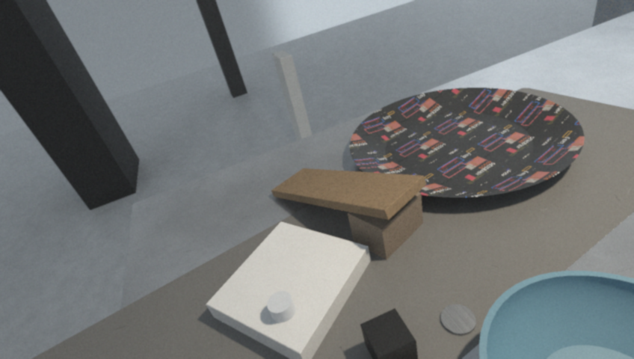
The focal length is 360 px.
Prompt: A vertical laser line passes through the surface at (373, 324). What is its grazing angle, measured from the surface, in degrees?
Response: 90

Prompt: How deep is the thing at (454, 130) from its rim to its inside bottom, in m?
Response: 0.018

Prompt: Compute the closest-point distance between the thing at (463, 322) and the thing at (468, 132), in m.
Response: 0.101

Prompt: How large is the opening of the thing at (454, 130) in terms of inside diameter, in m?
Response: 0.243

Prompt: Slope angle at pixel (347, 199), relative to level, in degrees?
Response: 16

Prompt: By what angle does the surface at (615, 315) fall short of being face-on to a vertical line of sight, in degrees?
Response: 42

